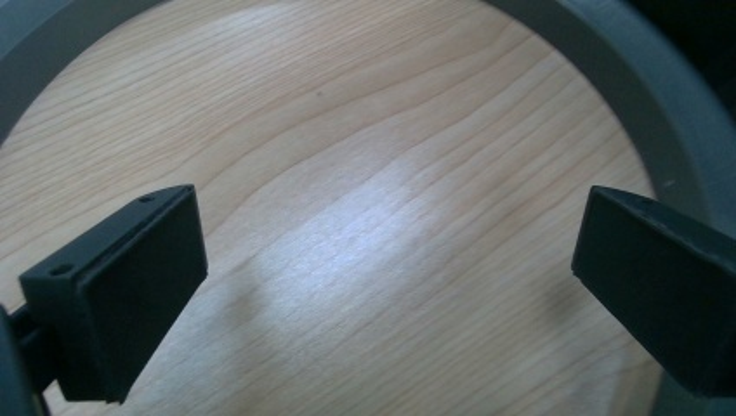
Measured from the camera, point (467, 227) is 4.9 inches away.
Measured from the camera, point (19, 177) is 4.9 inches away.
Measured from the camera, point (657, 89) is 5.1 inches away.
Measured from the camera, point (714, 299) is 2.4 inches away.
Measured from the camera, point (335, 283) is 4.5 inches away.
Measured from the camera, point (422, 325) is 4.4 inches away.
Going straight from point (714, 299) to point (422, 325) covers 2.7 inches.
